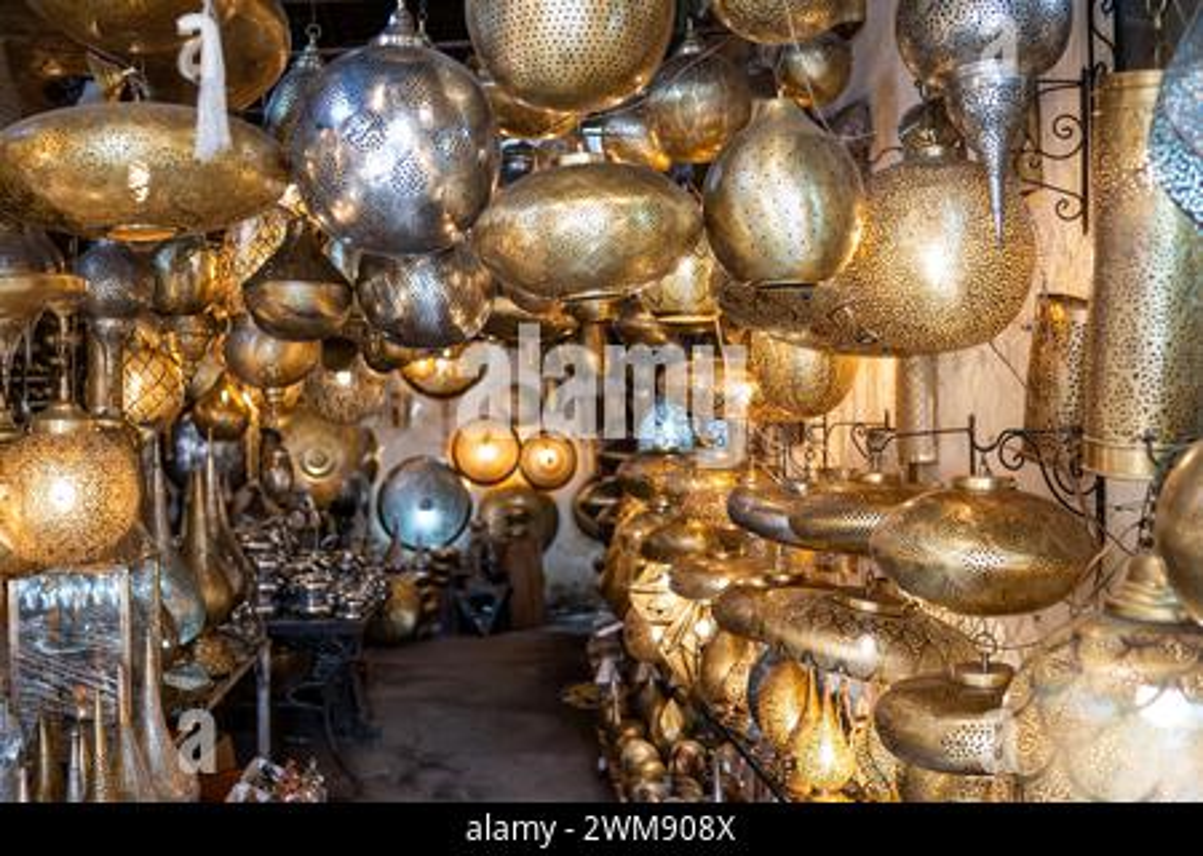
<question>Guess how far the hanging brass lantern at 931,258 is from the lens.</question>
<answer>roughly 381.9 centimeters</answer>
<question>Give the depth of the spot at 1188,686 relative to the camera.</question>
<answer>roughly 310.0 centimeters</answer>
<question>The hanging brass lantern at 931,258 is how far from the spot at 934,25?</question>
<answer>roughly 47.0 centimeters</answer>
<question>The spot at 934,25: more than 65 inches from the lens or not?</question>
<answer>yes</answer>
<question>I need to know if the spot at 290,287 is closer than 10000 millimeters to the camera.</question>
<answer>yes</answer>
